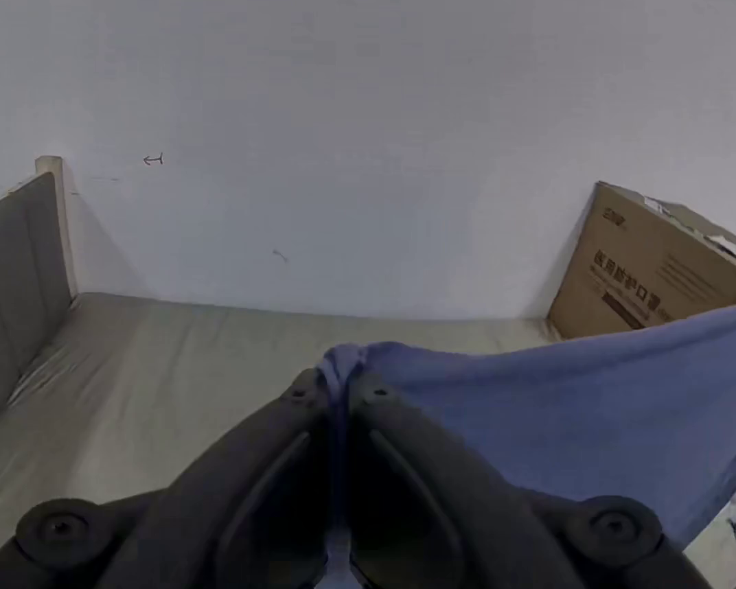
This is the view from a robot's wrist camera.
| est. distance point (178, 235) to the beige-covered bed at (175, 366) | 33.2 cm |
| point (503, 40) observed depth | 77.9 cm |
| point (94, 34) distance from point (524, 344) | 142.6 cm |
